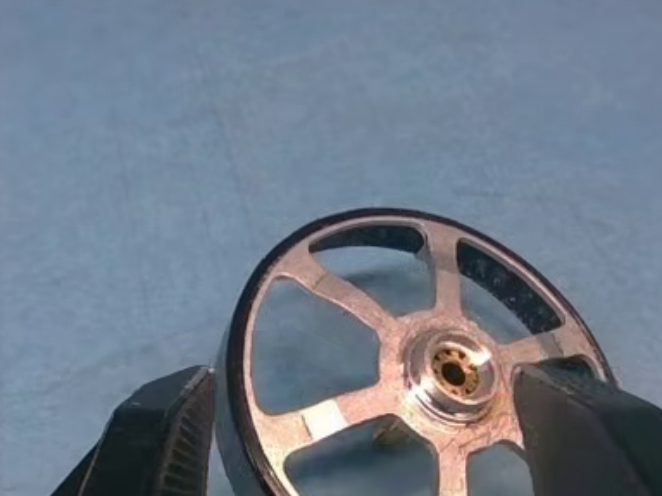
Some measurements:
Taking pixel (19, 431) as the closer one, how much farther is pixel (100, 4)?
A. 4.1 in B. 2.0 in C. 8.5 in
=> A.
Taking pixel (195, 409) as the closer one, how much farther is pixel (2, 460)?
A. 2.7 in B. 1.5 in
=> A.
Taking pixel (235, 479) as the closer one, how much farther is pixel (233, 93)?
A. 4.3 in B. 7.6 in
=> A.
Please report the distance between the lens and pixel (143, 16).
A. 5.9 in B. 3.5 in C. 17.5 in D. 10.2 in
=> D.
Please give distance of pixel (195, 409) from pixel (143, 16).
A. 4.0 in B. 35.3 in C. 8.3 in D. 17.1 in
=> C.
